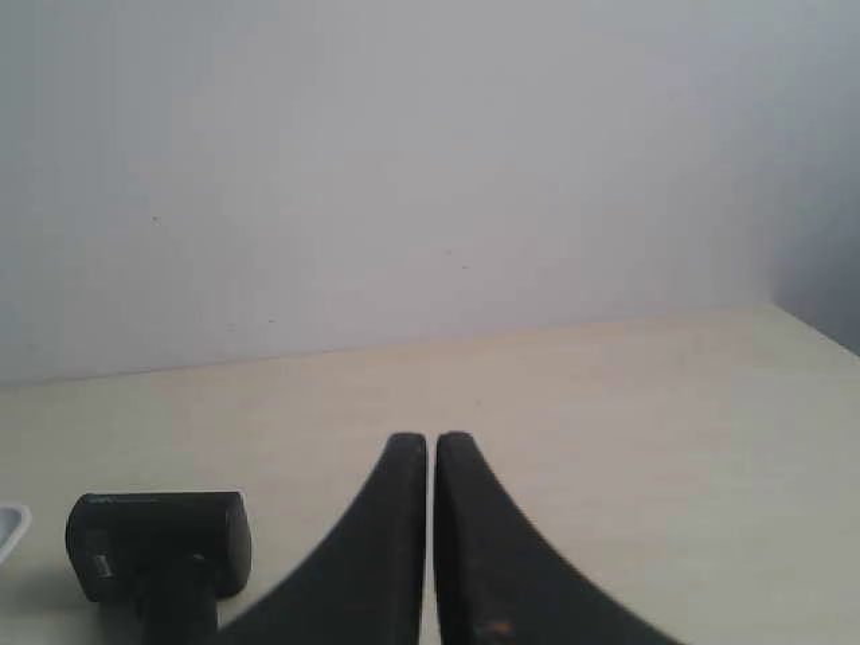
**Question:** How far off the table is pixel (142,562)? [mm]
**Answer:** approximately 39 mm

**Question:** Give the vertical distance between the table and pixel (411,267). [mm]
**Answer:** approximately 89 mm

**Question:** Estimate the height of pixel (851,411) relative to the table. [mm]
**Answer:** approximately 0 mm

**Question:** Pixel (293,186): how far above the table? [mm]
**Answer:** approximately 184 mm

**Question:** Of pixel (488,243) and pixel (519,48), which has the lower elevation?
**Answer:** pixel (488,243)

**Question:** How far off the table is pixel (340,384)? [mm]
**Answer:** approximately 0 mm

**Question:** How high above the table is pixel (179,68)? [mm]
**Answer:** approximately 297 mm

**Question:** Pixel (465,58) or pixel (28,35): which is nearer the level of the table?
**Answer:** pixel (465,58)

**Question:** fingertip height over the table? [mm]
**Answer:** approximately 226 mm

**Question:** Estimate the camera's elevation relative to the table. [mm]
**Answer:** approximately 301 mm

